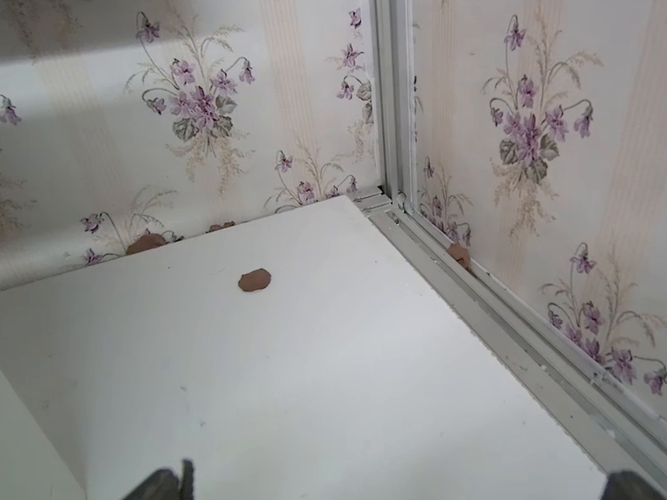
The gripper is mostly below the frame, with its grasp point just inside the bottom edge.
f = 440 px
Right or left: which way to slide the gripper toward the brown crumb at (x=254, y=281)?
left
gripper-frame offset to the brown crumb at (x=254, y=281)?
0.123 meters to the left, then 0.119 meters down, then 0.283 meters forward
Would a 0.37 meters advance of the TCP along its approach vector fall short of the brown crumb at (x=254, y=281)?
nope
